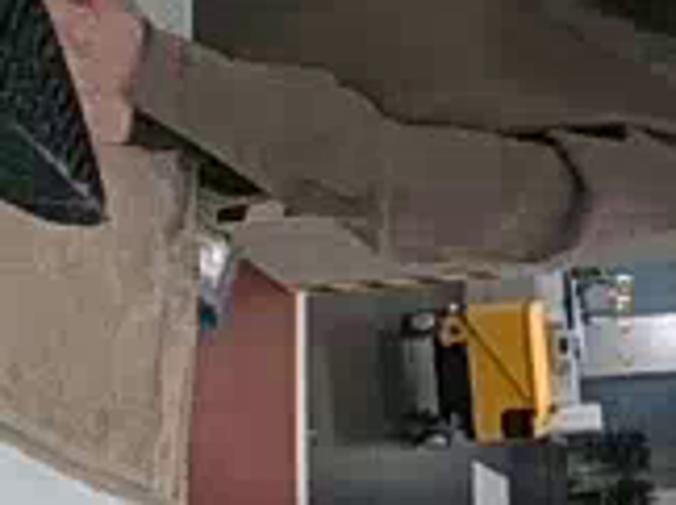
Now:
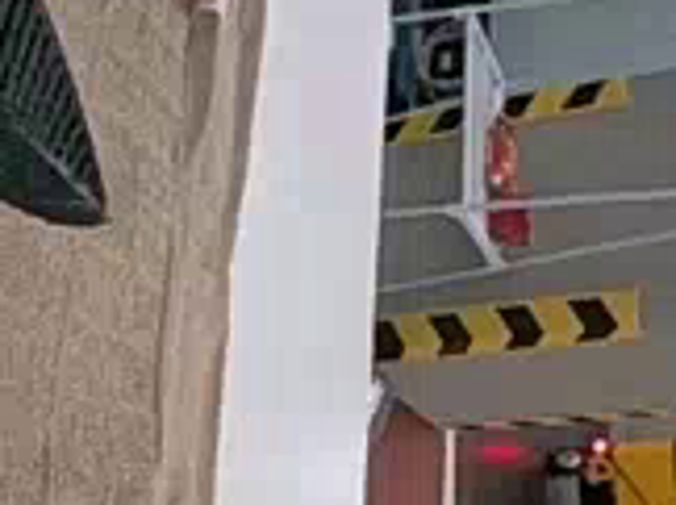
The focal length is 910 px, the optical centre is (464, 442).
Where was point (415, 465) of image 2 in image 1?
[266, 328]
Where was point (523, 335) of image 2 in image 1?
hidden
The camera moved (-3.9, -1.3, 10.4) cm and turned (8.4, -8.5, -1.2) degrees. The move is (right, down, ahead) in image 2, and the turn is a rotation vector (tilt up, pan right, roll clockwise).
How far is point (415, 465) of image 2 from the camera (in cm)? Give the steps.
In image 1: (266, 328)
Lens distortion: small
Without the rotation = (266, 328) rotated by (-8.4, 8.5, 1.2) degrees = (406, 461)
Disparity in x = 406 − 415 = -9 px, too small to triangulate
Depth by eye ≈ 297.3 cm
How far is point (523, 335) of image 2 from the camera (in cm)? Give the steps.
In image 1: hidden, so can't triangulate
Depth by eye ≈ 231.7 cm
